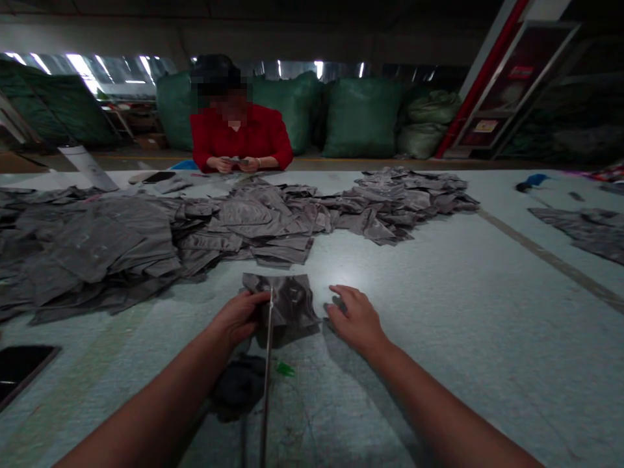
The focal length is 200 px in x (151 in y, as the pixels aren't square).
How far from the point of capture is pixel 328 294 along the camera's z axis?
0.40m

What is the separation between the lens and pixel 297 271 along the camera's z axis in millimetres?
455

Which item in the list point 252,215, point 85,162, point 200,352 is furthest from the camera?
point 85,162

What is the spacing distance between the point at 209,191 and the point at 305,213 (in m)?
0.49

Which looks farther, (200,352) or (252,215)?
(252,215)

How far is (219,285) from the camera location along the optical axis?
417mm

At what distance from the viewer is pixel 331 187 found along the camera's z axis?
85.7 cm

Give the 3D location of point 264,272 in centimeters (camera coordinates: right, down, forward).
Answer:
(-10.5, 11.2, 44.8)

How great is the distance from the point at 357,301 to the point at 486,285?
1.075ft

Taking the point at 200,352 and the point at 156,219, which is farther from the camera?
the point at 156,219

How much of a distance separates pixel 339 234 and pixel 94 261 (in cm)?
53.0

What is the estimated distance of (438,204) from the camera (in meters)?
0.65

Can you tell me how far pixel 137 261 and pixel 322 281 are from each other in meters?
0.36

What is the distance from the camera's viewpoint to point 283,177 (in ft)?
3.15

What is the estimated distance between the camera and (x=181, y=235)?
17.51 inches

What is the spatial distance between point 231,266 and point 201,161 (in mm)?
818

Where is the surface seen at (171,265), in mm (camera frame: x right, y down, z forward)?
(-263, 78, 377)

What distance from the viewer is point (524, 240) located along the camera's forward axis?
58.8cm

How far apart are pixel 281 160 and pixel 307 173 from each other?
157 mm

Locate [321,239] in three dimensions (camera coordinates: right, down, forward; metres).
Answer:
(0.026, 0.019, 0.556)

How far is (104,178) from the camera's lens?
78.7cm

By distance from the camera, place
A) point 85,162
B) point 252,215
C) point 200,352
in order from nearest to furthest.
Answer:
point 200,352
point 252,215
point 85,162

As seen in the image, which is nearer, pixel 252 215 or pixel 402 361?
pixel 402 361
